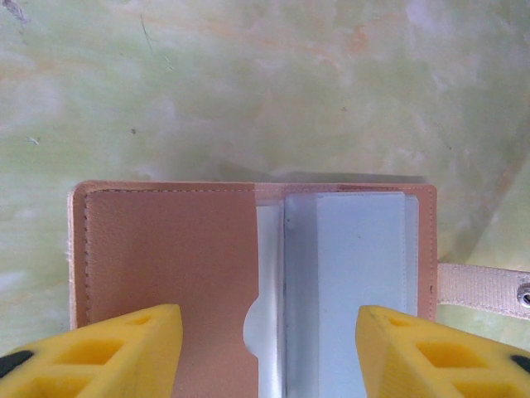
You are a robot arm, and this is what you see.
The separation between the fingertips and the pale woven strap at (481, 288) measures 13 cm.
